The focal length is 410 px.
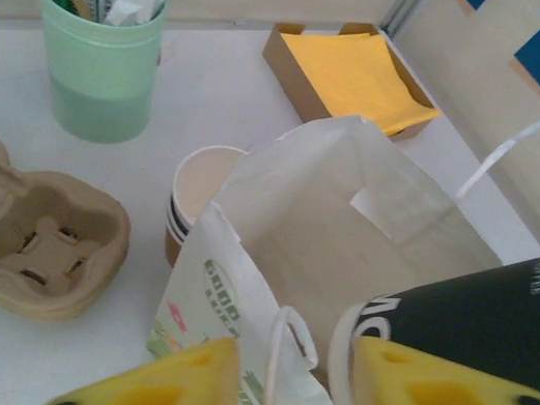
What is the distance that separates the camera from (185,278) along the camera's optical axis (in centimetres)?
21.1

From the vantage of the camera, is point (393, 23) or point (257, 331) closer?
point (257, 331)

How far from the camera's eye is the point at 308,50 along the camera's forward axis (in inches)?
24.21

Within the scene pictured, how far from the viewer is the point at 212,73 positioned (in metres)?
0.582

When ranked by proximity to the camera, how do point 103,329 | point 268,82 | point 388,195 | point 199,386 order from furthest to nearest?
point 268,82, point 103,329, point 388,195, point 199,386

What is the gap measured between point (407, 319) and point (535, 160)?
0.687m

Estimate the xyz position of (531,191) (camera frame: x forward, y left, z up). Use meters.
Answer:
(0.705, -0.469, 0.021)

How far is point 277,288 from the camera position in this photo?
36.8 centimetres

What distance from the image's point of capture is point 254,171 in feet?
0.688

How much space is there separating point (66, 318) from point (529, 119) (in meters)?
0.746

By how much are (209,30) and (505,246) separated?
564 millimetres

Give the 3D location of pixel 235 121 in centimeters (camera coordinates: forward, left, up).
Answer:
(54.9, 4.5, 10.8)

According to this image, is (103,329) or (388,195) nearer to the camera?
(388,195)

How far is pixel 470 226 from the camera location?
8.07 inches

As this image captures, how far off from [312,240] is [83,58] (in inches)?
10.18

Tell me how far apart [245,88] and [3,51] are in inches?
11.50

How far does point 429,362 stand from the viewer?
0.075 metres

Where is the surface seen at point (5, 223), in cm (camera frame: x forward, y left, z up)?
(32.0, 20.3, -1.6)

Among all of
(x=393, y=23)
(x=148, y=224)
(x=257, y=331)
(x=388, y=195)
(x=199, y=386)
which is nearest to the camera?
(x=199, y=386)

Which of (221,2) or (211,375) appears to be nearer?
(211,375)

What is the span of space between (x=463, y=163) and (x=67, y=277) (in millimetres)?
621

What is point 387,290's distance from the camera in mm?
265

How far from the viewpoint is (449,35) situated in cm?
77.3
